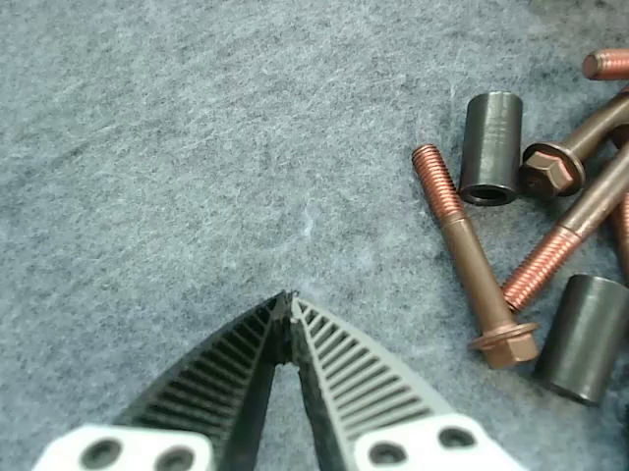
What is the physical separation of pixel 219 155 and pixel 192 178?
0.013 meters

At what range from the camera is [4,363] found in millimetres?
148

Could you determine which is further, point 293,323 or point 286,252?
point 286,252

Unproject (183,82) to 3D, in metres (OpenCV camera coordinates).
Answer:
(-0.051, -0.059, 0.173)

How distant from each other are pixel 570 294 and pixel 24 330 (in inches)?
6.87

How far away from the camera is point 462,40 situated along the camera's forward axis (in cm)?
16.7

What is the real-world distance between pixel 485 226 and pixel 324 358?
0.260 ft

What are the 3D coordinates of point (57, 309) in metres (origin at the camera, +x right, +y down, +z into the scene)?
(-0.088, 0.026, 0.152)

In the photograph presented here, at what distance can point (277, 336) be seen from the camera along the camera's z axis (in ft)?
0.381

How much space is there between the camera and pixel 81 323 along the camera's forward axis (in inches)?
5.91

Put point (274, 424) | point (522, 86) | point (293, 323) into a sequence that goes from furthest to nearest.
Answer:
point (522, 86)
point (274, 424)
point (293, 323)

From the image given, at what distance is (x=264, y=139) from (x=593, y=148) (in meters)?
0.109

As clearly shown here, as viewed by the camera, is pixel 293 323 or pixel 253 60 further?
pixel 253 60

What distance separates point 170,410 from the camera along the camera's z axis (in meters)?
0.084

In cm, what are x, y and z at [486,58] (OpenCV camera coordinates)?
(6.3, -6.5, 16.5)

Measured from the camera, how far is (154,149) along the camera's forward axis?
6.54 inches

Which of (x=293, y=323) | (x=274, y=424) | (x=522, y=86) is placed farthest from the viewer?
(x=522, y=86)

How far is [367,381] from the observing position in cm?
9.1

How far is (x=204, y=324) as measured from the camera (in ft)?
0.480

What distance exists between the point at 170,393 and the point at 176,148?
0.338ft

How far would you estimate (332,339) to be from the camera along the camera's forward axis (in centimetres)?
10.4

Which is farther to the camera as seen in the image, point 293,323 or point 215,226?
point 215,226

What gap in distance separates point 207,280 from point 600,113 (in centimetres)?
14.0
